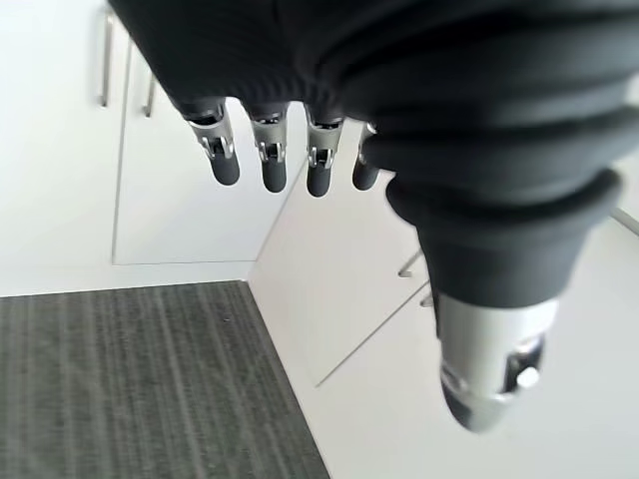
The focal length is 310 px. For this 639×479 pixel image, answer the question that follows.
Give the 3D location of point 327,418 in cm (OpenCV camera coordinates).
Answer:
(1.0, 36.6, 70.9)

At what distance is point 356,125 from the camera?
61.7cm

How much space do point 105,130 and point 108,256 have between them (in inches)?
12.28

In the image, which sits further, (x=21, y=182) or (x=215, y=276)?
(x=215, y=276)

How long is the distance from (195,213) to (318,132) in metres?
0.64

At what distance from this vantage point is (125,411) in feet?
1.95

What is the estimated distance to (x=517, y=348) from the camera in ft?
0.21

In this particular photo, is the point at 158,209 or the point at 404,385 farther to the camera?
the point at 158,209

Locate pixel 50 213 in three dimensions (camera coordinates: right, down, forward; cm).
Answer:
(-49.6, -8.1, 57.0)

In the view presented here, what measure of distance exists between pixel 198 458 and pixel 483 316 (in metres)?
0.70

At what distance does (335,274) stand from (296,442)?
14.88 inches

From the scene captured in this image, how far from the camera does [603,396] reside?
331 mm

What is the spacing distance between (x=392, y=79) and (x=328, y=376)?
71.6 centimetres

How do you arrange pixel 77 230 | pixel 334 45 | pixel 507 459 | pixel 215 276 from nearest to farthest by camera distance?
1. pixel 334 45
2. pixel 507 459
3. pixel 77 230
4. pixel 215 276

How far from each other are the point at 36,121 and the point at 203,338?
51.9 cm

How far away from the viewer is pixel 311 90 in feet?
0.27

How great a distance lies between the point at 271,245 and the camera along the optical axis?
89.9 centimetres

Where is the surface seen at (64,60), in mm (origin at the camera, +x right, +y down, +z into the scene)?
(-349, -267, 418)

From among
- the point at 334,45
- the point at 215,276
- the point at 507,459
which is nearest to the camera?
the point at 334,45

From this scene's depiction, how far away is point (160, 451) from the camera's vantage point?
0.57 meters

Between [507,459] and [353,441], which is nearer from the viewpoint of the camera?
[507,459]

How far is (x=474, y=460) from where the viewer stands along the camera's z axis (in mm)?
444

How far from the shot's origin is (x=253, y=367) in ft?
2.51
